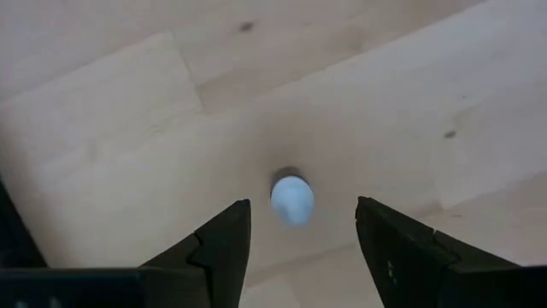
<question>Is the camera closer to the lone food coloring bottle at column 291, row 199 than to the point at column 506, row 256? Reply YES or NO.</question>
<answer>YES</answer>
<question>Distance from camera: which is greater, the point at column 394, row 245 or the point at column 321, row 154?</question>
<answer>The point at column 321, row 154</answer>
<question>Which is farther from the spot the photo was taken from, the point at column 203, row 268 or the point at column 294, row 81?</question>
<answer>The point at column 294, row 81</answer>
